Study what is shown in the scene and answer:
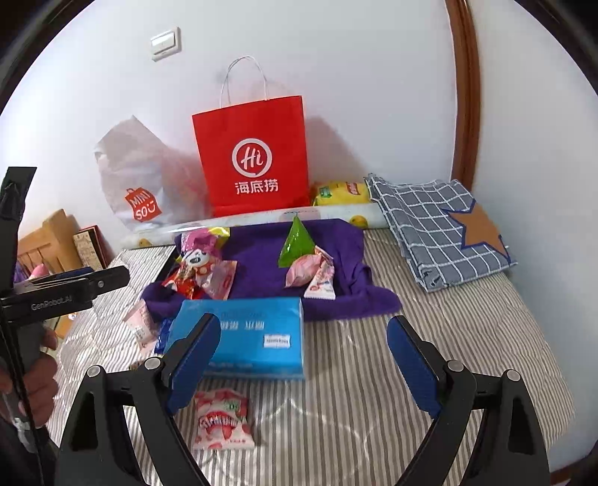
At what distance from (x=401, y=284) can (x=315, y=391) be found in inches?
8.47

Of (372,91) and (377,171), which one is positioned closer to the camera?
(372,91)

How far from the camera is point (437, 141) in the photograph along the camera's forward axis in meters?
0.52

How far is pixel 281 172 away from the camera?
17.76 inches

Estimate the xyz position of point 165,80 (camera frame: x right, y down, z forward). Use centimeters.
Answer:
(-36.2, -45.6, 38.9)

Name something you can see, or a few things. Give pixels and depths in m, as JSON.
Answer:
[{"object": "pink-and-white strawberry-print sachet", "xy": [222, 420], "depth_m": 0.176}, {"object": "grey-striped quilt", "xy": [373, 374], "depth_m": 0.232}]

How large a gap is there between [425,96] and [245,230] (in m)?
0.58

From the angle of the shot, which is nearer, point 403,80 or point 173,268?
point 173,268

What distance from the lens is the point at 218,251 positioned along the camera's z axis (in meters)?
0.40

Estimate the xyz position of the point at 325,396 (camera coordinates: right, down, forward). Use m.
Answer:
(0.024, 0.153, 0.215)

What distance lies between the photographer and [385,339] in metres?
0.27

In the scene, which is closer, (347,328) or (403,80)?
(347,328)

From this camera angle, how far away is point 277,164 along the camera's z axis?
0.44 metres

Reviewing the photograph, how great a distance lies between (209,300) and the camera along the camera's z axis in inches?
10.30

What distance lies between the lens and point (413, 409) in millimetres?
186

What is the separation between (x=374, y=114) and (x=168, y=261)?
0.58 m

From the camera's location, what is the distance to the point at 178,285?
33.1 centimetres

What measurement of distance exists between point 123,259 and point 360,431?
60.4 cm
